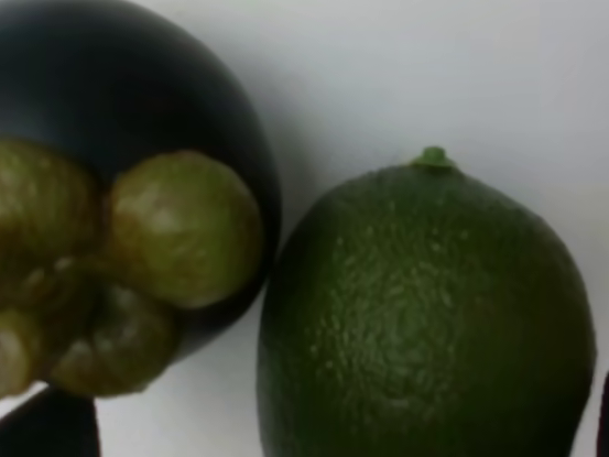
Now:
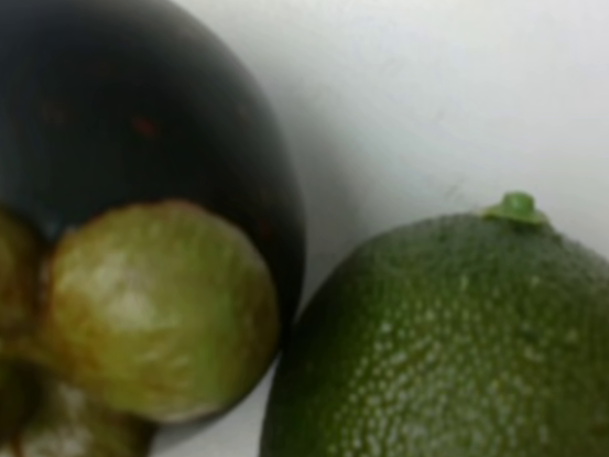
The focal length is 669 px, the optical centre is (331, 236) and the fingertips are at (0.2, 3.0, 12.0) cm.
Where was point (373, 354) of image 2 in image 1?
[332, 261]
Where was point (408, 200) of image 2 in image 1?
[358, 166]
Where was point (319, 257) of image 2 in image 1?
[292, 211]
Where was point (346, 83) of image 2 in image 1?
[307, 73]
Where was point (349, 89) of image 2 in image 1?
[310, 79]
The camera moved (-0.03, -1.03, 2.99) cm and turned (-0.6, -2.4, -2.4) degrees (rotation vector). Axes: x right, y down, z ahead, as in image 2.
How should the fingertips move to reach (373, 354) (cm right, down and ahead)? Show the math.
In image 1: (332, 261)
Lens distortion: small
Without the rotation = (332, 261) rotated by (0.6, 2.4, 2.4) degrees = (359, 255)
Parallax in y = 255 − 354 = -99 px
Pixels from centre = 255 − 236 = 19 px
Depth = (focal length × move down − pixels from centre × move ahead) ÷ parallax = (669 × (-1.03) − 19 × 2.99) ÷ (-99) = (-689.07 − 56.81) ÷ (-99) = -745.88 ÷ (-99) = 7.5 cm
Right of the camera = (x − centre x) × depth ÷ focal length = (373 − 331) × 7.5 ÷ 669 = 0.5 cm
Down from the camera = (y − centre y) × depth ÷ focal length = (354 − 236) × 7.5 ÷ 669 = 1.3 cm
Offset = (right, down, depth) − fingertips = (0.5, 1.3, 7.5) − (0.2, 3.0, 12.0) = (0.3, -1.7, -4.5) cm
Would the fingertips close on that exact spot? no
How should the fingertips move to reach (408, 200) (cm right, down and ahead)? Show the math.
In image 1: (358, 166)
Lens distortion: small
Without the rotation = (358, 166) rotated by (0.6, 2.4, 2.4) degrees = (389, 160)
Parallax in y = 160 − 200 = -40 px
Pixels from centre = 160 − 236 = -76 px
Depth = (focal length × move down − pixels from centre × move ahead) ÷ parallax = (669 × (-1.03) − (-76) × 2.99) ÷ (-40) = (-689.07 − (-227.24)) ÷ (-40) = -461.83 ÷ (-40) = 11.5 cm
Right of the camera = (x − centre x) × depth ÷ focal length = (408 − 331) × 11.5 ÷ 669 = 1.3 cm
Down from the camera = (y − centre y) × depth ÷ focal length = (200 − 236) × 11.5 ÷ 669 = -0.6 cm
Offset = (right, down, depth) − fingertips = (1.3, -0.6, 11.5) − (0.2, 3.0, 12.0) = (1.1, -3.6, -0.5) cm
Would the fingertips close on that exact spot? no
